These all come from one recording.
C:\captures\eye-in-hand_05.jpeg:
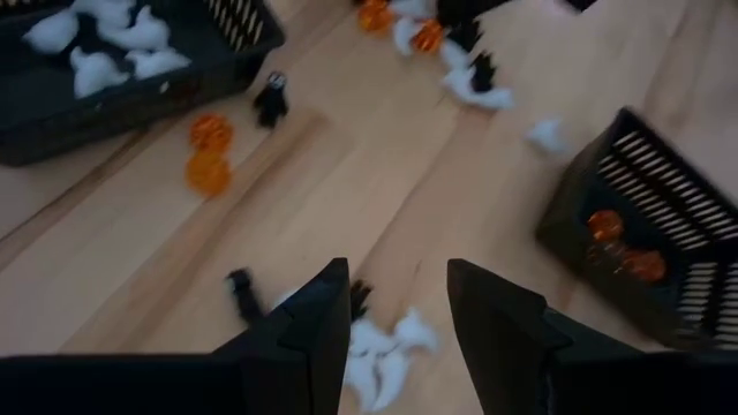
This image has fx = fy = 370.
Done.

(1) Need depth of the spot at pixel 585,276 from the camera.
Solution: Around 258 millimeters.
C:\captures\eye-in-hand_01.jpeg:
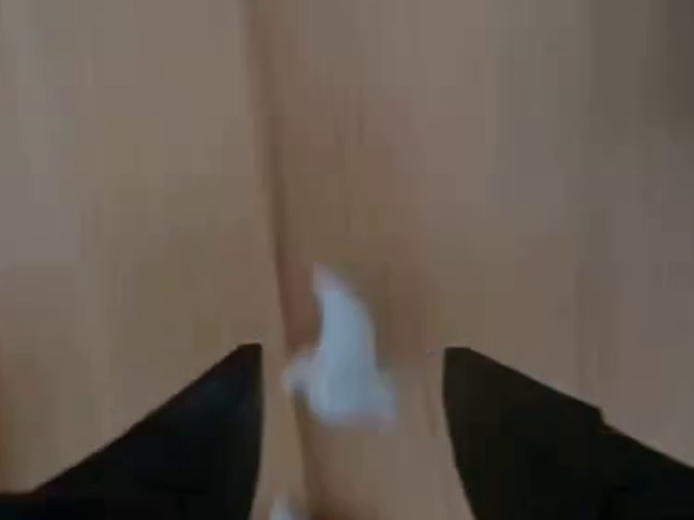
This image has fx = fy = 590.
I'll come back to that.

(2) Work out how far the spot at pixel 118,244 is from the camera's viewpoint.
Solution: 133 millimeters, roughly.
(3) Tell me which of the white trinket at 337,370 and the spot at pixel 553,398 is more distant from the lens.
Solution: the white trinket at 337,370
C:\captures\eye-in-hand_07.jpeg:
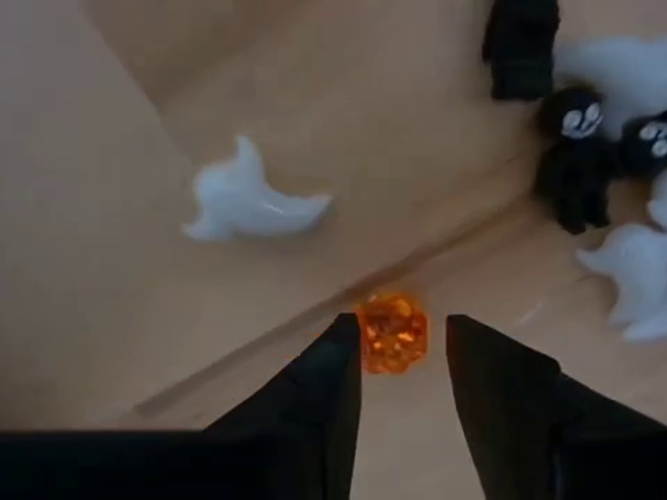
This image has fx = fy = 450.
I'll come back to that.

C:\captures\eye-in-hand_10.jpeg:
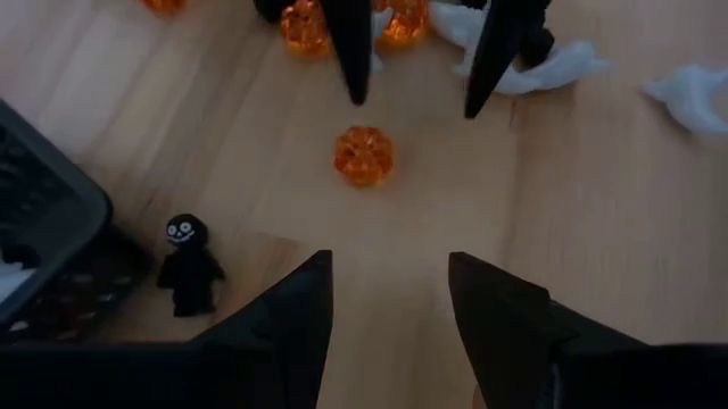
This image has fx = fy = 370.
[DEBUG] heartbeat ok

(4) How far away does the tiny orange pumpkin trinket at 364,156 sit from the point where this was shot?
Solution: Estimated at 141 millimeters.
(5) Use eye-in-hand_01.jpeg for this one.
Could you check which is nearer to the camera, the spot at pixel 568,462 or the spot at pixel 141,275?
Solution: Pretty sure it's the spot at pixel 568,462.
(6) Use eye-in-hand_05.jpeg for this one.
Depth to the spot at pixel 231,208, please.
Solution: It's 210 millimeters away.
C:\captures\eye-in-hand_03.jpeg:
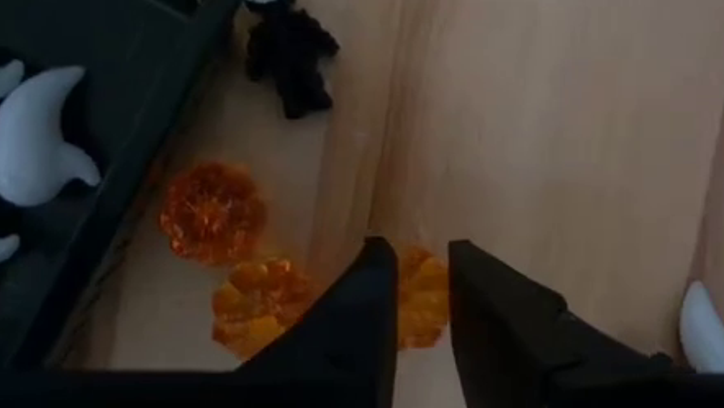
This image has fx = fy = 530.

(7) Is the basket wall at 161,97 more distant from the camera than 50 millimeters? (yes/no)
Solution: yes
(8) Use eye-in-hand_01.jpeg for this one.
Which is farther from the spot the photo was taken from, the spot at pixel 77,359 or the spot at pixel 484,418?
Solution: I think the spot at pixel 77,359.
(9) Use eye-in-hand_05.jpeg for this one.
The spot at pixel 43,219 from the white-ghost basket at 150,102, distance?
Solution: About 78 millimeters.
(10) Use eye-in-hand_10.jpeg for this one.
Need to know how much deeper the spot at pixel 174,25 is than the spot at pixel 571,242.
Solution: 33 millimeters behind.
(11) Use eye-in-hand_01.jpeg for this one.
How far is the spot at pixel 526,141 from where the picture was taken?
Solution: Around 133 millimeters.
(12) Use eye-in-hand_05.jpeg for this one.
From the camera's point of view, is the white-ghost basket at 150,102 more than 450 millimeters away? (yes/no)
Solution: no
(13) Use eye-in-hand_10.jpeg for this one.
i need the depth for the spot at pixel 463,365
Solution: Around 123 millimeters.
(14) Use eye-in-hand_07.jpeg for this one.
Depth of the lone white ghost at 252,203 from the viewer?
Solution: Maybe 113 millimeters.
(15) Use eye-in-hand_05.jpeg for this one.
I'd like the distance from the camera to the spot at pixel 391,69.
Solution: Looks like 272 millimeters.
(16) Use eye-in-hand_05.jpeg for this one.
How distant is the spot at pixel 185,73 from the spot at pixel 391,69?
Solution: ~147 millimeters
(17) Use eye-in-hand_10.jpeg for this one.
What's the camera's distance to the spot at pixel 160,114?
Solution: Roughly 154 millimeters.
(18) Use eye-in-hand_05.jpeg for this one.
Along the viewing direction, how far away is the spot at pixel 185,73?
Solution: I'd say 173 millimeters.
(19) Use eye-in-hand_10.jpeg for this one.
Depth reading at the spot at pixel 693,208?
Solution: That's 140 millimeters.
